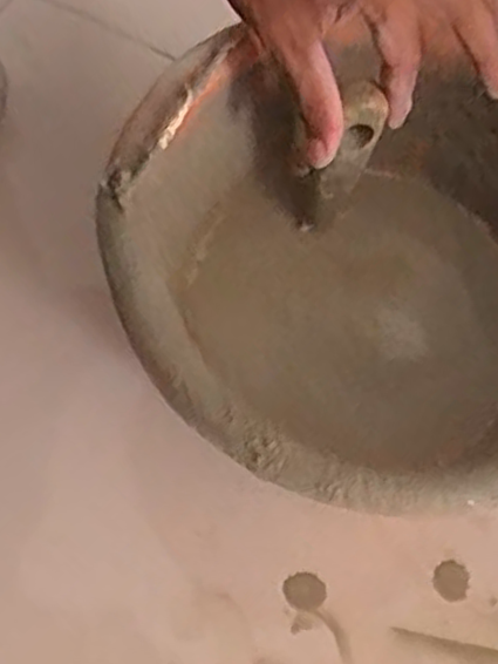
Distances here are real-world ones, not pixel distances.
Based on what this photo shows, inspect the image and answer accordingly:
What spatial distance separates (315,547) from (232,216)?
18.8 centimetres

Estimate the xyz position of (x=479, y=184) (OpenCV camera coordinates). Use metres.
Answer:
(0.127, -0.080, 0.469)

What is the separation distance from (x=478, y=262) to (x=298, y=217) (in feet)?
0.34

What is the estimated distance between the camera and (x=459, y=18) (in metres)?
0.39

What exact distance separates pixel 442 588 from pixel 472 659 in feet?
0.13

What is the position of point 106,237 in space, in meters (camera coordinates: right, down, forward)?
(-0.061, -0.040, 0.361)

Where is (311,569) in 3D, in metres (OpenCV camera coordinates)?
(0.034, 0.132, 0.457)

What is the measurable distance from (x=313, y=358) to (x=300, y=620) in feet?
0.47

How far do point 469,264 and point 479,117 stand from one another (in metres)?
0.08

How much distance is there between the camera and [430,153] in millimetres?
483

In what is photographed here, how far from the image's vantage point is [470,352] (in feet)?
1.43

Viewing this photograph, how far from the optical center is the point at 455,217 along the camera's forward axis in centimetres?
48.1

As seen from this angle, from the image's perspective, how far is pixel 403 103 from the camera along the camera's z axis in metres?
0.40

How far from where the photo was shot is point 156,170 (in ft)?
1.25

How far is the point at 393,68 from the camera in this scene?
38.4cm

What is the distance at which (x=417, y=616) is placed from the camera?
0.45 m

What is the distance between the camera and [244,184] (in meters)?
0.47
